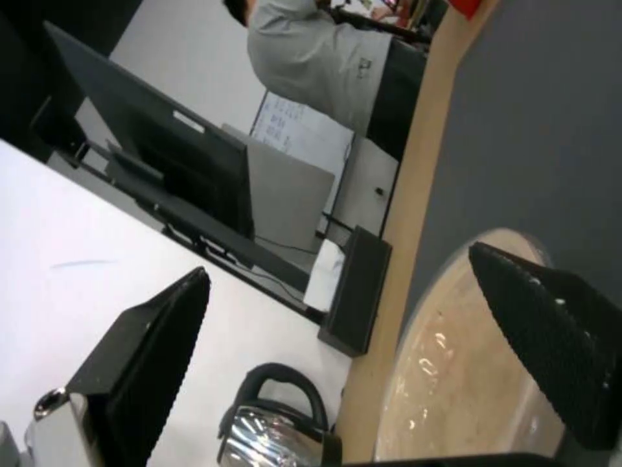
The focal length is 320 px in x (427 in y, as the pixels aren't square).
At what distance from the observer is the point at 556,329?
0.08 meters

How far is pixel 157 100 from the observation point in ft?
2.48

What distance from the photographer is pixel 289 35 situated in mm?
1287

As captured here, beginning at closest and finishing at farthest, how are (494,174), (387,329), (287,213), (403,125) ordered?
(494,174), (387,329), (403,125), (287,213)

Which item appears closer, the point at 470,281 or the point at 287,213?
the point at 470,281

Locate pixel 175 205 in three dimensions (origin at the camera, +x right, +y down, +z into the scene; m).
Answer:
(-0.388, -0.070, 0.892)

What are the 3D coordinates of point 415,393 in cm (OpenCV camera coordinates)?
(9.0, 10.1, 27.2)

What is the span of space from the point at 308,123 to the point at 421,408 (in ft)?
9.49

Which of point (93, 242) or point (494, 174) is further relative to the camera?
point (93, 242)

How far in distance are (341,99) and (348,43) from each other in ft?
0.56

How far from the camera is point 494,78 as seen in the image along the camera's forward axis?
47.0 centimetres

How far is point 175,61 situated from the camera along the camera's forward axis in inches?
118.93

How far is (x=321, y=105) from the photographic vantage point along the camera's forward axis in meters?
1.43

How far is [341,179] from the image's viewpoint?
3.04 meters

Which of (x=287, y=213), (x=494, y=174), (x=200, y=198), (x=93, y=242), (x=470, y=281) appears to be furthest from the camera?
(x=287, y=213)

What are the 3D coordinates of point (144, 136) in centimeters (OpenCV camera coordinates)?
(-47.5, -21.6, 88.7)

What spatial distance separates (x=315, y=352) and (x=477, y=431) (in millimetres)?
546

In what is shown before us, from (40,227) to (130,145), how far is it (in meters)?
0.31

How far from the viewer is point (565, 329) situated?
7.8 centimetres

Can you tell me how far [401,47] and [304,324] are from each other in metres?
1.00

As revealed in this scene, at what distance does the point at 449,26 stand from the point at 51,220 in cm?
111.6

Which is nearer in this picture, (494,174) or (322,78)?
(494,174)

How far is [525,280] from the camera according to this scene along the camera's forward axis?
92 mm
